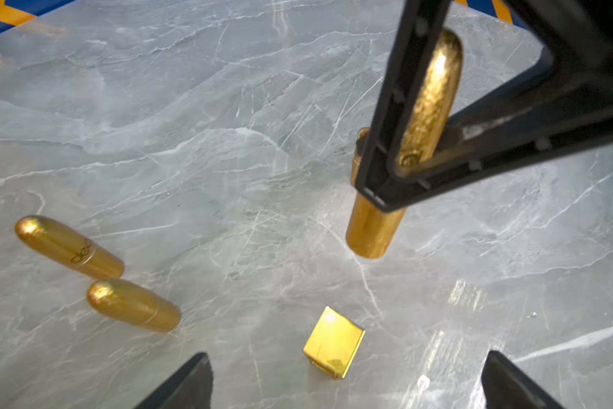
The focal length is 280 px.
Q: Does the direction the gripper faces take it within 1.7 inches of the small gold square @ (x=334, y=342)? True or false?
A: true
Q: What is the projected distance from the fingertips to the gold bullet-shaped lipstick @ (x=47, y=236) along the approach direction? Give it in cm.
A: around 7.4 centimetres
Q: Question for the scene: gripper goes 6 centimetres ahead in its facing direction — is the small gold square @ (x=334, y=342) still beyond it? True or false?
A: false
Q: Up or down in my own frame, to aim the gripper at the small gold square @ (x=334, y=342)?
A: down
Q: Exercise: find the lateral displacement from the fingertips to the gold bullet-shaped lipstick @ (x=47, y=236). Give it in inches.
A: left by 6.8 inches
